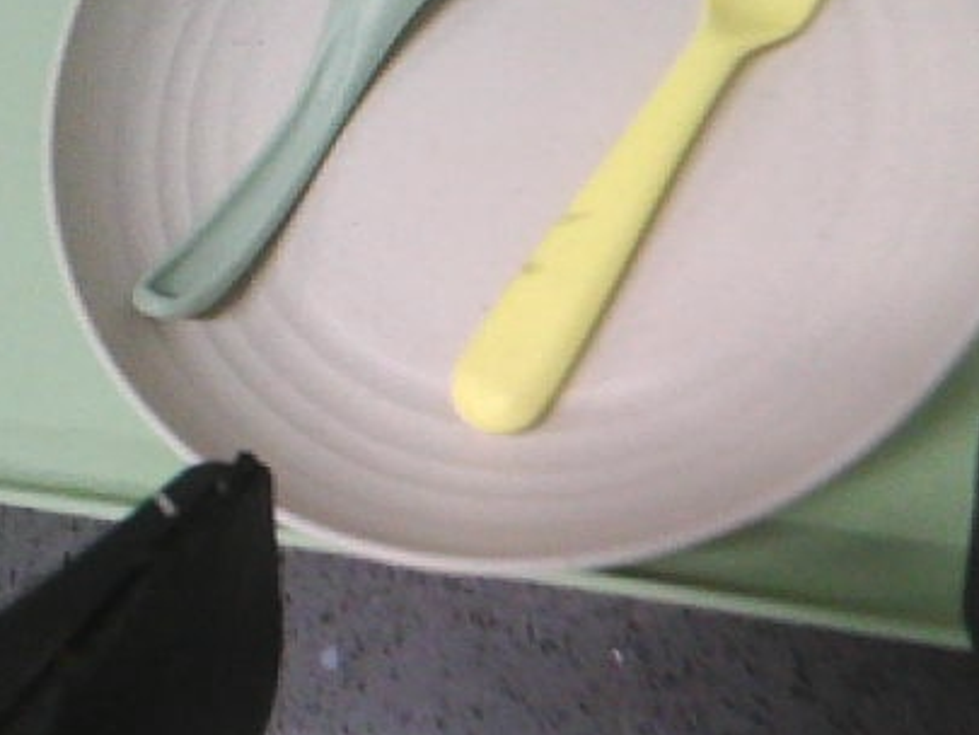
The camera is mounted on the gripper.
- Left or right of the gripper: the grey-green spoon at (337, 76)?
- Relative to my fingers, the grey-green spoon at (337, 76) is on my left.
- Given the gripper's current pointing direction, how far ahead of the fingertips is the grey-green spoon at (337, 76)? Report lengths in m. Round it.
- Ignoring sideways offset, the grey-green spoon at (337, 76) is ahead of the fingertips along the gripper's pointing direction by 0.18 meters.
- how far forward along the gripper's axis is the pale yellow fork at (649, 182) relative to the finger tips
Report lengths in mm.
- Depth-wise, along the approach, the pale yellow fork at (649, 182) lies in front of the fingers by 153 millimeters.
